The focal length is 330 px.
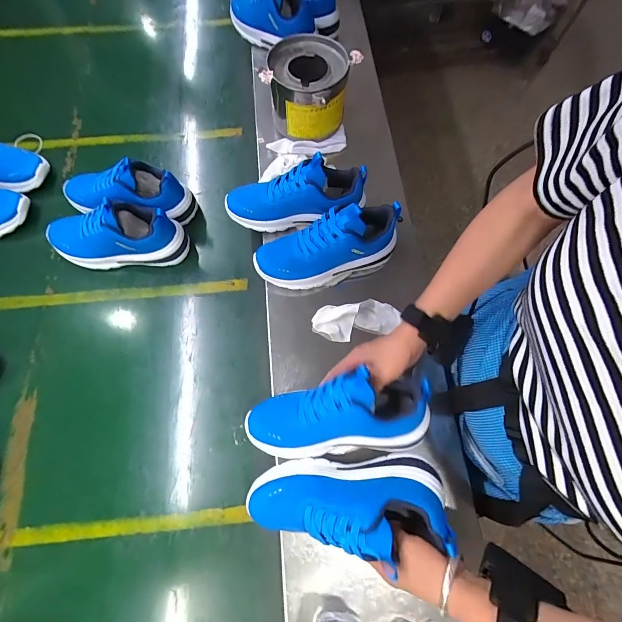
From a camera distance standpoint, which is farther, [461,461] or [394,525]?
[461,461]

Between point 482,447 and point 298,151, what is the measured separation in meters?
0.571

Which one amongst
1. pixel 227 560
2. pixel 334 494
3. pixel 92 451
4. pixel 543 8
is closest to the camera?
pixel 334 494

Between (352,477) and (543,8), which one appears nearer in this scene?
(352,477)

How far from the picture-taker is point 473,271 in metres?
0.362

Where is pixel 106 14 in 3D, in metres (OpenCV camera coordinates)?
(-0.583, -0.845, 0.954)

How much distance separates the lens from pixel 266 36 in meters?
0.702

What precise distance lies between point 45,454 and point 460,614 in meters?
0.564

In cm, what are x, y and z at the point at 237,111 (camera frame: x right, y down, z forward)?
(-15.5, -41.9, 70.2)

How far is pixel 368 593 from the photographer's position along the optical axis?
0.424 m

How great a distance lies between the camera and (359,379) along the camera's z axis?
379mm

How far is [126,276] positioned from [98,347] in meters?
0.131

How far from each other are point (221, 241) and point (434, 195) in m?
1.203

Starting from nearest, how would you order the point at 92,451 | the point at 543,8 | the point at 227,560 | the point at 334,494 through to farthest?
the point at 334,494 < the point at 227,560 < the point at 92,451 < the point at 543,8

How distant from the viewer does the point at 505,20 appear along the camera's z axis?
1.580 meters

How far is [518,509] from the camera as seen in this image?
405 millimetres

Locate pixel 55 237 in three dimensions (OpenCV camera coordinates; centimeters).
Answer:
(-42.7, -12.2, 55.8)

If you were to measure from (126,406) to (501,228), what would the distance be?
22.18 inches

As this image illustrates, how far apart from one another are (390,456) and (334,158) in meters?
0.541

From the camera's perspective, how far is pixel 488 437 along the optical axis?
41.8 centimetres

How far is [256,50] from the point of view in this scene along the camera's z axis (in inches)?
29.36

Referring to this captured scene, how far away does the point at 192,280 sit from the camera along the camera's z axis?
1.943 feet

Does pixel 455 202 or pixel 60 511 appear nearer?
pixel 60 511
